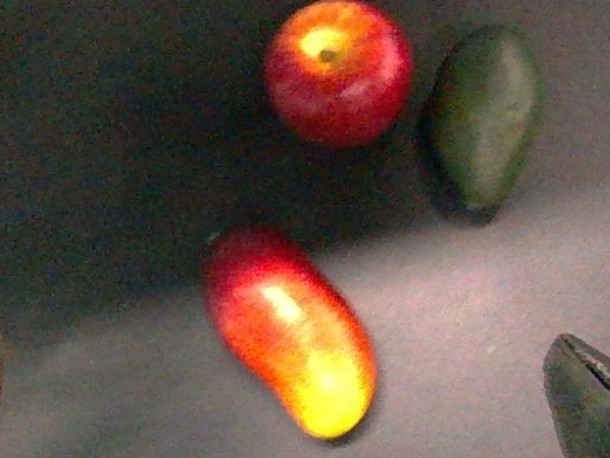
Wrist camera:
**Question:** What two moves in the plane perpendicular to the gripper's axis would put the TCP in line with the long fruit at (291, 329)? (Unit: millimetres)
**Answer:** 27 millimetres to the right, 151 millimetres down

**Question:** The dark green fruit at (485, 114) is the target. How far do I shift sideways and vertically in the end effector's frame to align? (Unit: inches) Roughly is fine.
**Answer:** 5 inches to the right, 2 inches down

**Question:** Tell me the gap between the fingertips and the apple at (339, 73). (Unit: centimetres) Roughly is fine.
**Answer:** 27 centimetres

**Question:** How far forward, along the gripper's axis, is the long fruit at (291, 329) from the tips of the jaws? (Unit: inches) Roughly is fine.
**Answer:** 7 inches

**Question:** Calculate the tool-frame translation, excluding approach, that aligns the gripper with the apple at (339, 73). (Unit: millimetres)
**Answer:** 53 millimetres to the right, 43 millimetres down

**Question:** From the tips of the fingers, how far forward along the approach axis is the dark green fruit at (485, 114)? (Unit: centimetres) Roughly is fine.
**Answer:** 24 centimetres

